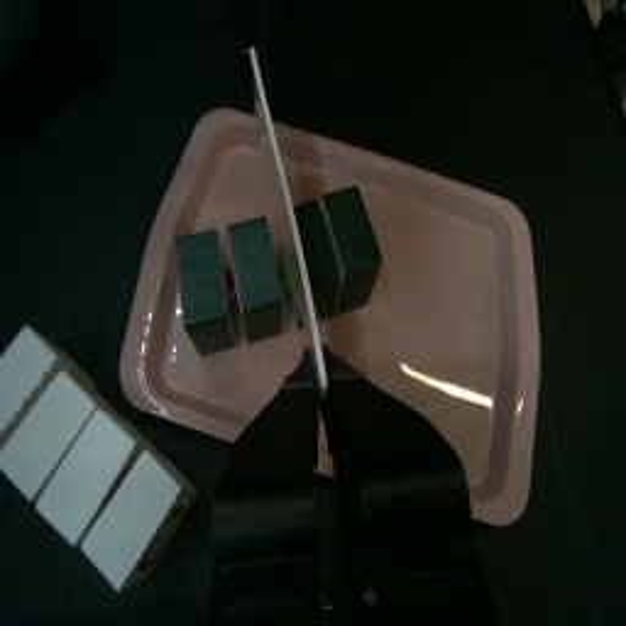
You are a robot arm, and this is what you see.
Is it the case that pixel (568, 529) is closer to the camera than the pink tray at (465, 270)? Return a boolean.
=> True
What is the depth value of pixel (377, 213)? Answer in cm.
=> Approx. 25.3 cm.
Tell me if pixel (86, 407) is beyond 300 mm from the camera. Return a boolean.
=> False
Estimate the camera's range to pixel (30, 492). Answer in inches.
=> Approx. 6.5 in.
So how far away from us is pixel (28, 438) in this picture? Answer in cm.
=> Approx. 17.0 cm.
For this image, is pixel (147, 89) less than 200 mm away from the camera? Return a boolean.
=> False
